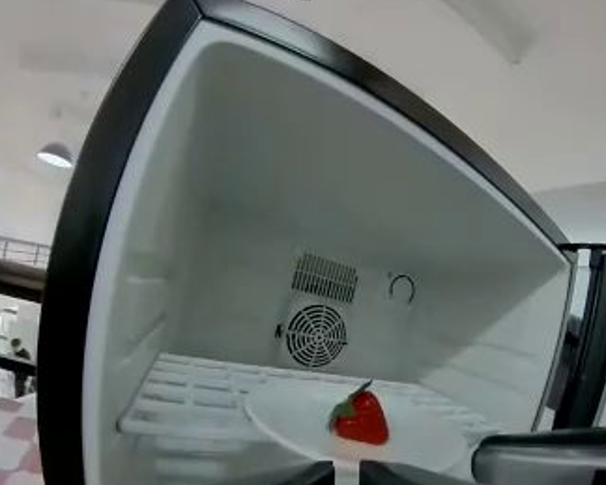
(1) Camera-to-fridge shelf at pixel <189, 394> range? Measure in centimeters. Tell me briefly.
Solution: 17.5 cm, roughly.
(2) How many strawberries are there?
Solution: One
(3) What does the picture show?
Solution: A red strawberry with a green top sits on a white plate inside an open, mostly empty fridge.
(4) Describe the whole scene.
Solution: The camera looks up into an open fridge with a white interior and a dark outer frame. A white plate holding a strawberry rests on a white slatted shelf, with a round vent on the back wall and dark gripper tips at the bottom edge. Outside the fridge are a pale ceiling, a hanging lamp and a pink and white checkered floor.
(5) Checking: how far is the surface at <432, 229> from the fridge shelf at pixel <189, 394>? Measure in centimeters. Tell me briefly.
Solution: Close to 25.8 cm.
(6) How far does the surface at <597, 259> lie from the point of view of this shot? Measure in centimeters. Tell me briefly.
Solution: Close to 20.0 cm.
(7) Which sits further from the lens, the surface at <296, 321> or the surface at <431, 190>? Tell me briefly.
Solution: The surface at <296, 321> is more distant.
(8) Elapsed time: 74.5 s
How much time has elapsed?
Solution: 74.5 s
